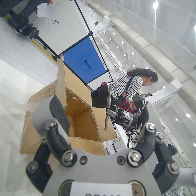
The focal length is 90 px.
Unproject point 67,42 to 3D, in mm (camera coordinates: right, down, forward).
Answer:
(-756, -1394, 2210)

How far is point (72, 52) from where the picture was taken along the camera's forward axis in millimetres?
2456

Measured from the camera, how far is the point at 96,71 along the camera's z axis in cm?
342.7

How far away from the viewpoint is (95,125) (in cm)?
53.0

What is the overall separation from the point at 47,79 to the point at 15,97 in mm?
1564

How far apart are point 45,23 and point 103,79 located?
103.89 inches

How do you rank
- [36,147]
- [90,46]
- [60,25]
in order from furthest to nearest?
[90,46] → [60,25] → [36,147]

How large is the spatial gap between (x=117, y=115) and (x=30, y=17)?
240.8 cm

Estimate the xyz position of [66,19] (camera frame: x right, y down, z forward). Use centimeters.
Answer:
(-68.3, -165.6, 180.8)

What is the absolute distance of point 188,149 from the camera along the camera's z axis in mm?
4184

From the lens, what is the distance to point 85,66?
3021mm

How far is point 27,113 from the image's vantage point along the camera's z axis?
358 millimetres

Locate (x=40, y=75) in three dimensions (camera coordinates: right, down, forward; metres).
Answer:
(-1.035, -0.409, 1.586)

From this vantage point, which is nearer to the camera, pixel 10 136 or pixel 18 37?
pixel 10 136

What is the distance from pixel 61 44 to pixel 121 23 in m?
5.259

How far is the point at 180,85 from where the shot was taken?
3.201m

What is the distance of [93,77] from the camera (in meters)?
3.648

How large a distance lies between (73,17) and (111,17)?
5.524 meters

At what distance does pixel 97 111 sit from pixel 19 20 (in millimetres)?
2292

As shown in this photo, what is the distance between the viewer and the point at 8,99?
0.326 metres

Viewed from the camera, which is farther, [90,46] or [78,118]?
[90,46]

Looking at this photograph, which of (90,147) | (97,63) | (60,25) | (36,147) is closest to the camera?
(36,147)

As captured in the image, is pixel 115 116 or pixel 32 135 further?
pixel 115 116
